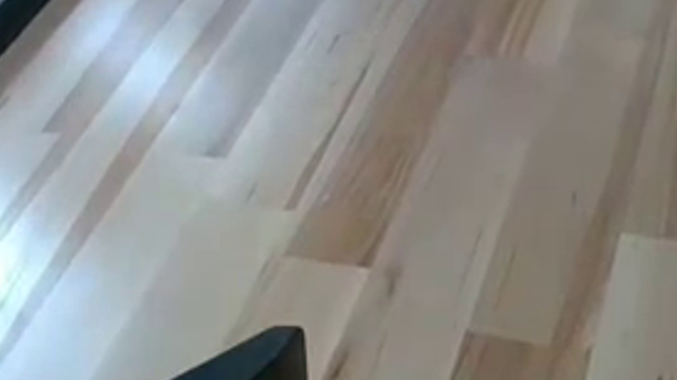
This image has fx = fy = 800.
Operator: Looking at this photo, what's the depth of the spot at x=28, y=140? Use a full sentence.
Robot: In camera coordinates, the spot at x=28, y=140 has a depth of 0.423 m.
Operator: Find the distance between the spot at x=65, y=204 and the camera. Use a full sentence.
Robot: From where the picture was taken, the spot at x=65, y=204 is about 0.382 m away.
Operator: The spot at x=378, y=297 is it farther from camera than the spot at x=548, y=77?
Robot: Nope
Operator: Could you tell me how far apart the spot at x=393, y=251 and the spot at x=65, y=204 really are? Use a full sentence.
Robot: The distance from the spot at x=393, y=251 to the spot at x=65, y=204 is 0.165 m.
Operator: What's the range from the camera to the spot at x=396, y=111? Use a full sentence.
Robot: The spot at x=396, y=111 lies at roughly 0.352 m from the camera.
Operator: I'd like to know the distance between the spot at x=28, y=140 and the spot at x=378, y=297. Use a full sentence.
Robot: The 3D distance between the spot at x=28, y=140 and the spot at x=378, y=297 comes to 0.223 m.
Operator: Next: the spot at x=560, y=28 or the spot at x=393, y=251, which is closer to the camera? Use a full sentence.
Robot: Of the spot at x=560, y=28 and the spot at x=393, y=251, nearest the camera position is the spot at x=393, y=251.
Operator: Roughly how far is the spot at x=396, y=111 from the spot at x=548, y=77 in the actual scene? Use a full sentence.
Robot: The real-world distance between the spot at x=396, y=111 and the spot at x=548, y=77 is approximately 0.068 m.
